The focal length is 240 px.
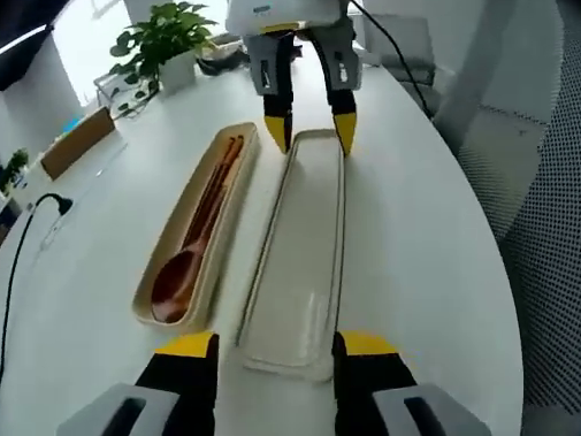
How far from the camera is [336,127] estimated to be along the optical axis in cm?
20.8

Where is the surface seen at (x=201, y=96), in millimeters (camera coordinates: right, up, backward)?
(-232, 324, -556)

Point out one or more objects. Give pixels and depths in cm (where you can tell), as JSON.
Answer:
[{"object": "potted plant", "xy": [161, 41], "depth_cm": 57.9}, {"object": "wooden spoon", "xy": [173, 280], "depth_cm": 14.7}, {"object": "black cable", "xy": [10, 276]}, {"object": "brown box", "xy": [81, 140]}]

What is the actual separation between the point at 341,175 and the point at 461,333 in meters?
0.162

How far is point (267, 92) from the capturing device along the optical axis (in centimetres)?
20.3

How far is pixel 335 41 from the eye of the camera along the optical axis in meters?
0.153

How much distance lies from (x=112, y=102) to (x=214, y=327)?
0.904 m

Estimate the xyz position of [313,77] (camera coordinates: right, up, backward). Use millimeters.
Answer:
(52, 307, -468)

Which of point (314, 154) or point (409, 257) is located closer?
point (409, 257)

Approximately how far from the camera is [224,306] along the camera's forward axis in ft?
0.484

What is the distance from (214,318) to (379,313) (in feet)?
0.336

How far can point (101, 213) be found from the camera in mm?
270

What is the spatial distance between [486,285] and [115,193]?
0.439m

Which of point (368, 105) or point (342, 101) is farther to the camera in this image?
point (368, 105)

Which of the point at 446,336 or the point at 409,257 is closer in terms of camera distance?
the point at 446,336

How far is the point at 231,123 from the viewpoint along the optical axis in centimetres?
35.5

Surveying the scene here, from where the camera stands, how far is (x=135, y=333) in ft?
0.467

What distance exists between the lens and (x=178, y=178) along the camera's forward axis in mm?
274
